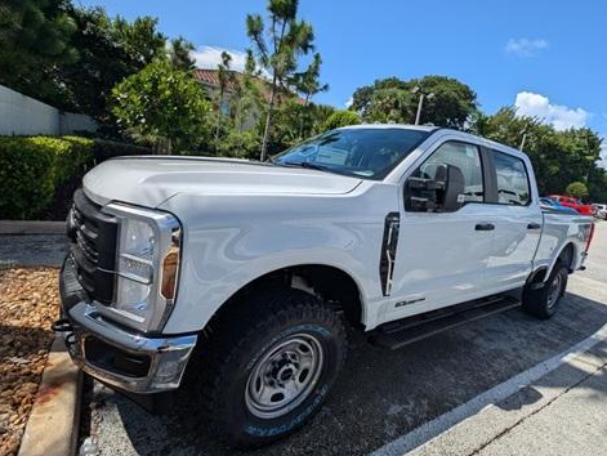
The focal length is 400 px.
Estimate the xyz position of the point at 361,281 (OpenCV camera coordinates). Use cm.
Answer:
(37, 33, 250)

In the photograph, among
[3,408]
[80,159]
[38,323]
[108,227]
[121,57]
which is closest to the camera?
[108,227]

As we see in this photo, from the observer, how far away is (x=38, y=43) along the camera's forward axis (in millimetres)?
11743

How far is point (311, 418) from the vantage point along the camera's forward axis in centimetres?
258

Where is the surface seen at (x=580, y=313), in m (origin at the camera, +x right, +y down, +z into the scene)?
(4.14, 1.27, 5.67)

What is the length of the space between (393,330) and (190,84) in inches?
417

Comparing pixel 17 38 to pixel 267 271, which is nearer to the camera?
pixel 267 271

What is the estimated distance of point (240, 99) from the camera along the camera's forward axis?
23.4 m

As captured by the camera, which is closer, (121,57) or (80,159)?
(80,159)

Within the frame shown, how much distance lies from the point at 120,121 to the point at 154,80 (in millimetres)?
1823

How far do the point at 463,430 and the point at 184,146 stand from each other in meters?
11.4

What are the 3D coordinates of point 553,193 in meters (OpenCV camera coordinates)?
(31.97, -4.40, 48.40)

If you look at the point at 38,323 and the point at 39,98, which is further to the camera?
the point at 39,98

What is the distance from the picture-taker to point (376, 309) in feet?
8.81

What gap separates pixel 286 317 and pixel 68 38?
14612 millimetres

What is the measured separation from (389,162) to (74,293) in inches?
84.1

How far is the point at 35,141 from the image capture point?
687 centimetres

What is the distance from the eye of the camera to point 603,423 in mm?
3008

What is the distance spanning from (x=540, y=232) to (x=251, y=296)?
361cm

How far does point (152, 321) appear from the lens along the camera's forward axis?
6.09 ft

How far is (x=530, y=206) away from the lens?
4163 mm

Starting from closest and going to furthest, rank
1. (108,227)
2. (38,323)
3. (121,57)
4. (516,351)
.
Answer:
(108,227)
(38,323)
(516,351)
(121,57)

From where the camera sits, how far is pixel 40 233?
6.08m
